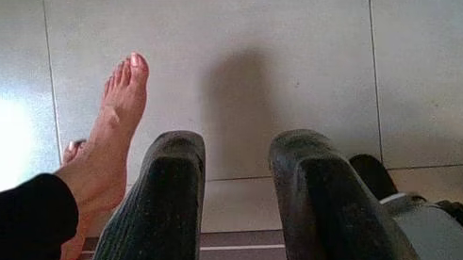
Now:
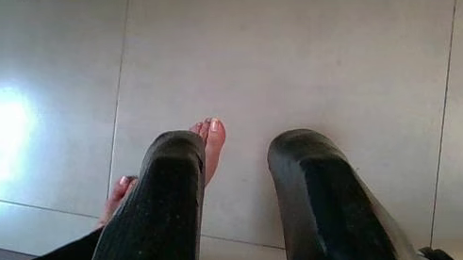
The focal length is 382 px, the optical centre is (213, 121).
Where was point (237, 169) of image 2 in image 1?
[180, 109]
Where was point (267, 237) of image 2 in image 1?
[223, 171]
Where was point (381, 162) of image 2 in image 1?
[319, 72]
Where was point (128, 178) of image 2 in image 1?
[77, 143]
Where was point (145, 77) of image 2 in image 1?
[73, 37]
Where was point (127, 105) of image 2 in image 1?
[61, 69]
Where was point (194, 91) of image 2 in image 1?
[124, 41]
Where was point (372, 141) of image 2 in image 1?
[307, 53]
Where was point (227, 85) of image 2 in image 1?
[155, 27]
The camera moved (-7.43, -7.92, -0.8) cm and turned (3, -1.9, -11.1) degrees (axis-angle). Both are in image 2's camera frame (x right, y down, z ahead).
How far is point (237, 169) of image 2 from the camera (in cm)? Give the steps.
In image 1: (180, 109)
Lens distortion: small
With the camera's turn undone = (180, 109) rotated by (-3, 1.9, 11.1) degrees = (194, 124)
Disparity in y = 124 - 169 = -45 px
Pixels from centre = 124 - 121 = 3 px
Depth = (focal length * move down - pixels from centre * move ahead) / disparity = (382 * (-7.92) - 3 * (-0.8)) / (-45) = (-3025.44 - (-2.4)) / (-45) = -3023.04 / (-45) = 67.2 cm
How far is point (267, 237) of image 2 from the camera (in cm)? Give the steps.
In image 1: (223, 171)
Lens distortion: small
With the camera's turn undone = (223, 171) rotated by (-3, 1.9, 11.1) degrees = (224, 194)
Disparity in x = 224 - 267 = -43 px
Pixels from centre = 224 - 213 = 11 px
Depth = (focal length * move right - pixels from centre * move ahead) / disparity = (382 * (-7.43) - 11 * (-0.8)) / (-43) = (-2838.26 - (-8.8)) / (-43) = -2829.46 / (-43) = 65.8 cm
